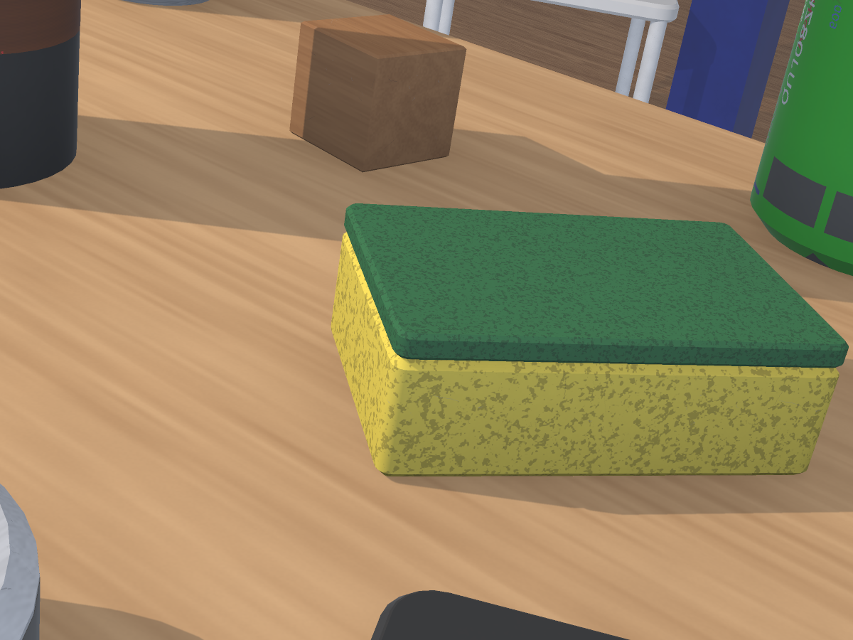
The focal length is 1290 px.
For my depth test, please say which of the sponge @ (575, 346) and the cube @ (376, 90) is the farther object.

cube

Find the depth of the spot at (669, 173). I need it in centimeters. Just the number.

47.3

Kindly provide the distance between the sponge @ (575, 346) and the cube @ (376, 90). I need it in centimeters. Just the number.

17.5

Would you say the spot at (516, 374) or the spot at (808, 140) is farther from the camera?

spot at (808, 140)

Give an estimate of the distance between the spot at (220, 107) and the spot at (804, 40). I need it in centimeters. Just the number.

20.1

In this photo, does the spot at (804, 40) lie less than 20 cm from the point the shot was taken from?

no

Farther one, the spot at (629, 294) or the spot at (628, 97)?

spot at (628, 97)

